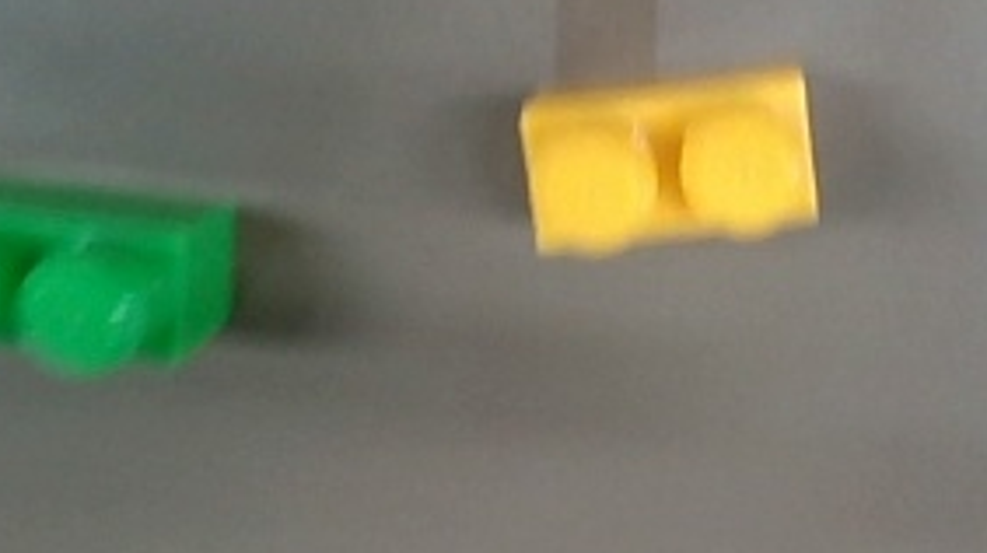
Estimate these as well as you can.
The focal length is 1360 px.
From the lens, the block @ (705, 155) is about 301 mm away.
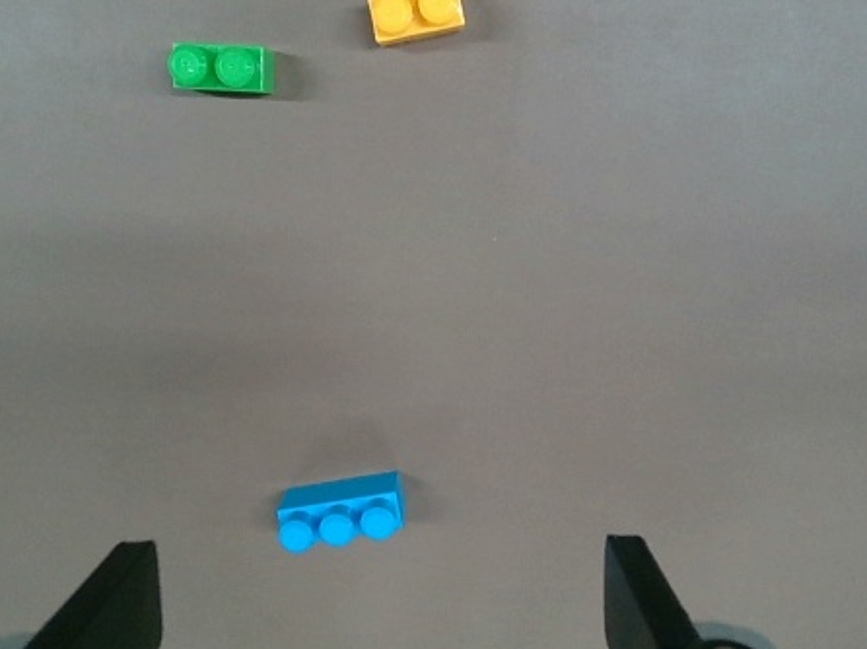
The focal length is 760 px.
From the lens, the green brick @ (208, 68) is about 523 mm away.
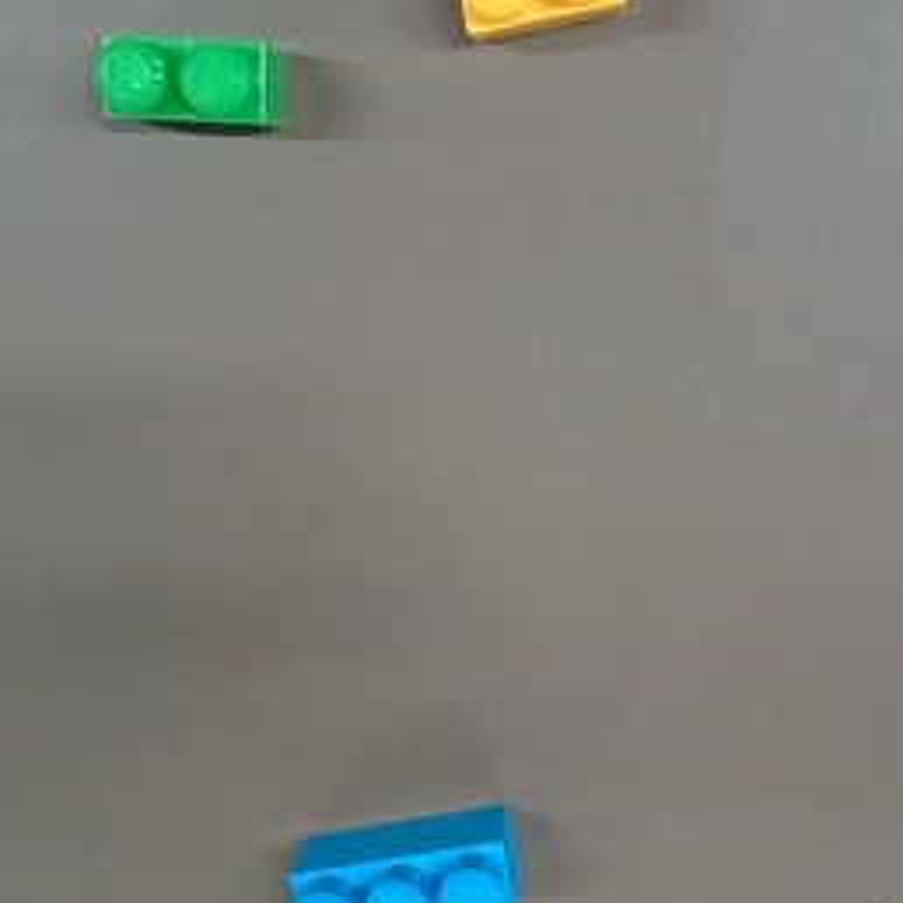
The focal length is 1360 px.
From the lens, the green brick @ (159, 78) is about 513 mm away.
